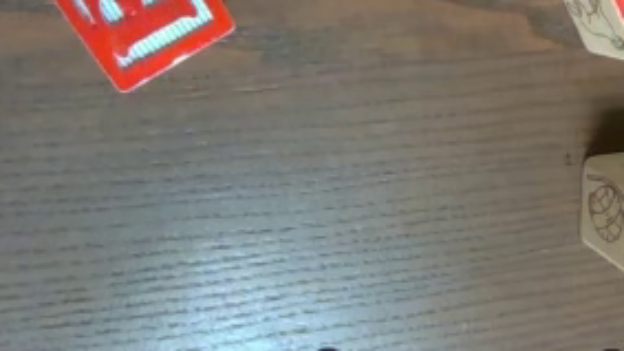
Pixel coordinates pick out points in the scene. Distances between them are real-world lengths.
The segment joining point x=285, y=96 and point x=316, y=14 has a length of 2.4 cm.
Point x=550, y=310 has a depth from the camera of 23.6 cm.
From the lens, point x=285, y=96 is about 20.1 cm away.
